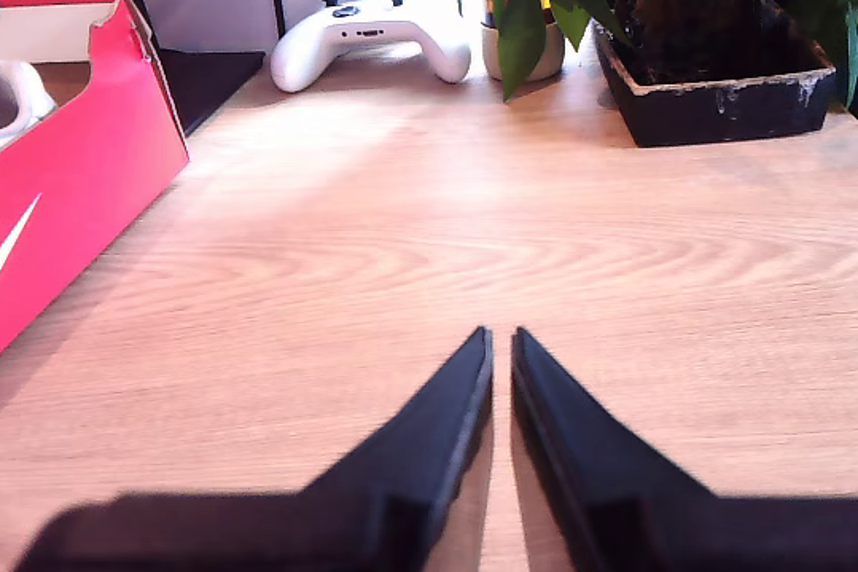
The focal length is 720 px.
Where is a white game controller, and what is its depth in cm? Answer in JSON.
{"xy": [339, 29], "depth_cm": 55.9}
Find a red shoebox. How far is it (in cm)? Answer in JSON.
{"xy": [53, 196], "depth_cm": 35.1}
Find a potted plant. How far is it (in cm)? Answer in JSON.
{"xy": [707, 61], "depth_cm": 48.9}
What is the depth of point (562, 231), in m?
0.379
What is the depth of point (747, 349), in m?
0.301
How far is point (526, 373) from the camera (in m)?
0.109
